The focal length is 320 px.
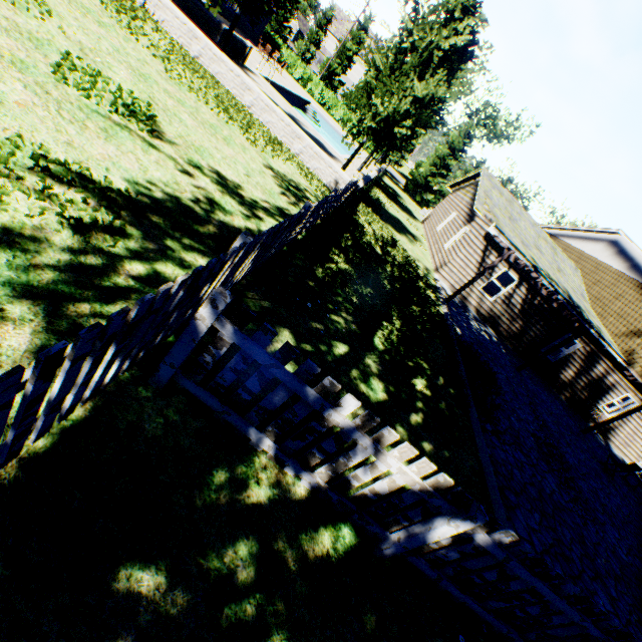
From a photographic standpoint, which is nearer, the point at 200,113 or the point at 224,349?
the point at 224,349

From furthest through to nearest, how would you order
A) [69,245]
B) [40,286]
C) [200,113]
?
[200,113] > [69,245] > [40,286]

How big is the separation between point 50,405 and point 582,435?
780 inches

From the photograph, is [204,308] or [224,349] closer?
[204,308]

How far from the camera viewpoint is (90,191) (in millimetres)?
4090

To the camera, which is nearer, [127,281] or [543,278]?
[127,281]

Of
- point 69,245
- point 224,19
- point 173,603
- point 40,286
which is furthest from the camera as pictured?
point 224,19

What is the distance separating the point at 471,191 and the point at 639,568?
21279 millimetres

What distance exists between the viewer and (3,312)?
2574 mm

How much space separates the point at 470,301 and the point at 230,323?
16.9 m

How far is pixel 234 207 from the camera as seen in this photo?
646cm

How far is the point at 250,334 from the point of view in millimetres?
4344

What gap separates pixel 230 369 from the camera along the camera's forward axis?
281 cm

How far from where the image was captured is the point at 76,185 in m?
4.00

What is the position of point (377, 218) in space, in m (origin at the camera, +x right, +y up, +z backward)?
(2.82, 5.12, -15.98)

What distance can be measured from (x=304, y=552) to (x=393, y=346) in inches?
194

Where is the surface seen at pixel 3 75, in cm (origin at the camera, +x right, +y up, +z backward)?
(-435, 336, -440)

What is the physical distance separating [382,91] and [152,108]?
26.7 ft

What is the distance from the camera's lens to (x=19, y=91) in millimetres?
4406

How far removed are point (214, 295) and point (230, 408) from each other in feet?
3.96

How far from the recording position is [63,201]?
3699 millimetres

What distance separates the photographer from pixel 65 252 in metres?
3.29

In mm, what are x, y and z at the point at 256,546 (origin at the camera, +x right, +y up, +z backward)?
(-544, -1895, -2701)
